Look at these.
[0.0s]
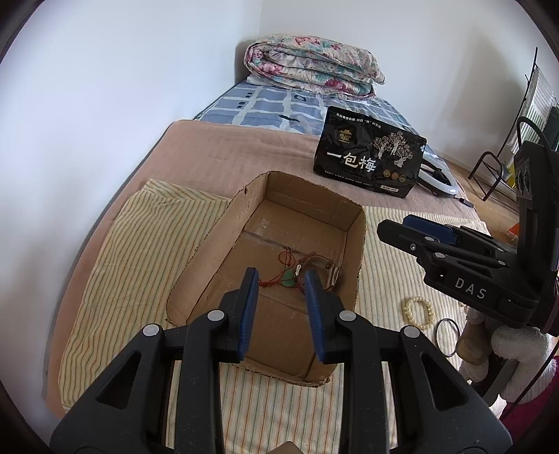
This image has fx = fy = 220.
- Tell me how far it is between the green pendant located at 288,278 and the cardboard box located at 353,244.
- 10.3 centimetres.
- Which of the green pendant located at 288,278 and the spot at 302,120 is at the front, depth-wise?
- The green pendant located at 288,278.
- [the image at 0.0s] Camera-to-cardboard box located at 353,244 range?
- 29.4 centimetres.
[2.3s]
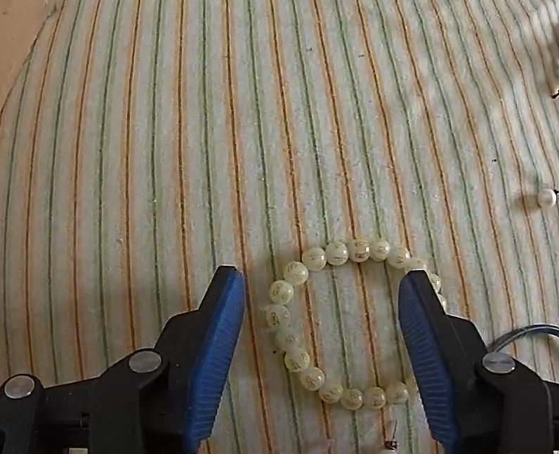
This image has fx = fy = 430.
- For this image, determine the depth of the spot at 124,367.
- 8.1 centimetres.
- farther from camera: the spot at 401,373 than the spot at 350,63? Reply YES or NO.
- NO.
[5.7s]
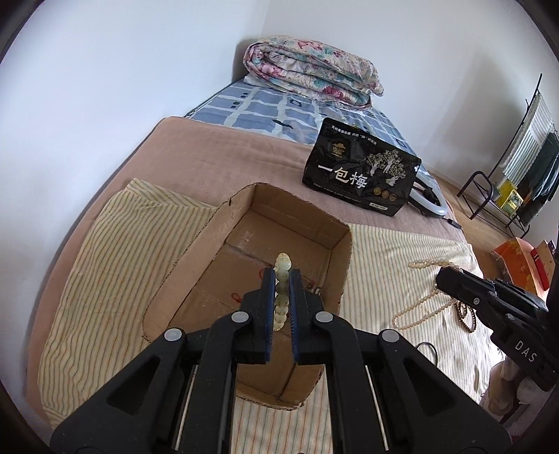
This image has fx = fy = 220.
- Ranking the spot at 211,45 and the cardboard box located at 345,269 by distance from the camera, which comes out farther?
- The spot at 211,45.
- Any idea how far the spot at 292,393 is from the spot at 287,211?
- 25.4 centimetres.
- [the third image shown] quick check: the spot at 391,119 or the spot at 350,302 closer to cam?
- The spot at 350,302.
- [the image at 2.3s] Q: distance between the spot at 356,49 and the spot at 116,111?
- 9.8 centimetres.
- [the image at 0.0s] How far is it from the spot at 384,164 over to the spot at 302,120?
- 37.0 centimetres.
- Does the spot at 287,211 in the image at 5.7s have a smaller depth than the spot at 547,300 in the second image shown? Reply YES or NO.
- NO.
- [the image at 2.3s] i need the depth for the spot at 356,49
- 16.4 centimetres.
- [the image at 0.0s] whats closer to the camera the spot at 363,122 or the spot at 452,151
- The spot at 363,122.
